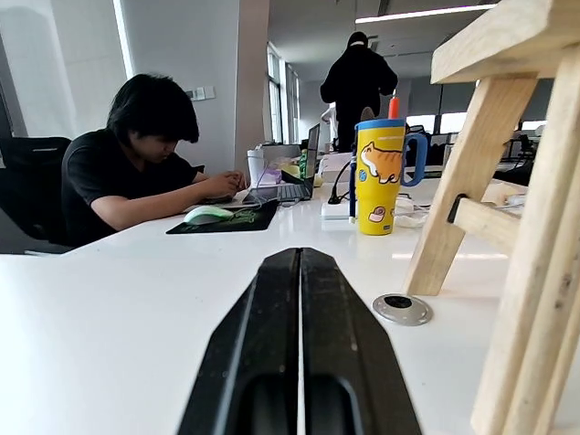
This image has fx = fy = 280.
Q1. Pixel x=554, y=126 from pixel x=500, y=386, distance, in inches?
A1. My estimate is 5.0 in.

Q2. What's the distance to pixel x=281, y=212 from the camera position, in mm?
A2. Depth: 795 mm.

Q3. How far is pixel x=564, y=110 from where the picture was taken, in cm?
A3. Somewhere near 11.8 cm.

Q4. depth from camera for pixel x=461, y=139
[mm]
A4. Its depth is about 234 mm.

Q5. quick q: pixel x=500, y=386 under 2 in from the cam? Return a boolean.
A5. false

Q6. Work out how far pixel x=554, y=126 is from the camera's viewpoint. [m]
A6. Estimated at 0.123 m.

